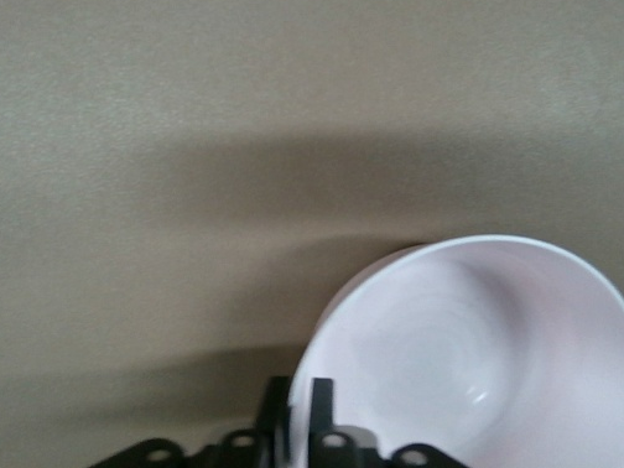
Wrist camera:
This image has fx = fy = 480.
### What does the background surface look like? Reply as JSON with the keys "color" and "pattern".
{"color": "beige-brown", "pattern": "plain"}

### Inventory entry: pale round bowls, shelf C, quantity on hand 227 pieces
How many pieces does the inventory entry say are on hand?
227 pieces

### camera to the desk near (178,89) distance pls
164 mm.

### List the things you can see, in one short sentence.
I can see a pale pinkish bowl or cup, black gripper fingers and a plain beige-brown surface.

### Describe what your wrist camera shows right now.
A pale pinkish-white round container, like a bowl or cup, is at the lower right, with its rim between the black fingers of my gripper. Behind it is a plain beige-brown surface with soft dark shadows across it. Nothing else is clearly in view.

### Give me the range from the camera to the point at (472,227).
184 mm.

